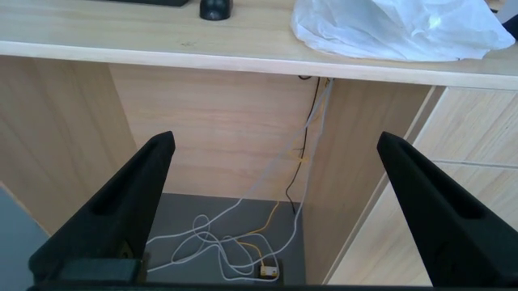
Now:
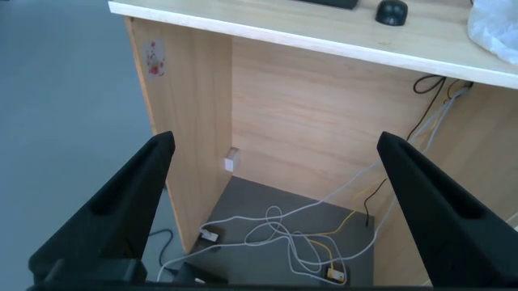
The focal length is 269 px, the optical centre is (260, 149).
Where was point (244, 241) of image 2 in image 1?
[171, 260]
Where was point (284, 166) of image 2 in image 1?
[202, 173]
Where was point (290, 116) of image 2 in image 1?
[191, 122]
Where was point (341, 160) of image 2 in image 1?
[254, 156]
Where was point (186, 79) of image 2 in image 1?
[32, 105]
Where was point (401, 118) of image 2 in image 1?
[295, 106]
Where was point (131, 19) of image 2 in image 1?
out of view
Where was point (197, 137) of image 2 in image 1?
[78, 164]
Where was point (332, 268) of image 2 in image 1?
[263, 265]
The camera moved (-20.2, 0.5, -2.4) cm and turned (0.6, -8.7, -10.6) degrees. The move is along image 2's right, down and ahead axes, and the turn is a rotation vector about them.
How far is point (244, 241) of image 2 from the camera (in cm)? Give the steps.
Same point in image 1: (171, 260)
Lens distortion: small
Without the rotation = (171, 260) rotated by (-0.6, 8.7, 10.6) degrees = (196, 245)
Disparity in x = 196 - 244 = -48 px
Pixels from centre = 196 - 260 = -64 px
Depth = (focal length * move right - pixels from centre * move ahead) / disparity = (269 * (-20.2) - (-64) * (-2.4)) / (-48) = (-5433.8 - 153.6) / (-48) = -5587.4 / (-48) = 116.4 cm
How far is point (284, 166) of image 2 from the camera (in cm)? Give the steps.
Same point in image 1: (202, 173)
Lens distortion: small
Without the rotation = (202, 173) rotated by (-0.6, 8.7, 10.6) degrees = (240, 168)
Disparity in x = 240 - 284 = -44 px
Pixels from centre = 240 - 260 = -20 px
Depth = (focal length * move right - pixels from centre * move ahead) / disparity = (269 * (-20.2) - (-20) * (-2.4)) / (-44) = (-5433.8 - 48) / (-44) = -5481.8 / (-44) = 124.6 cm
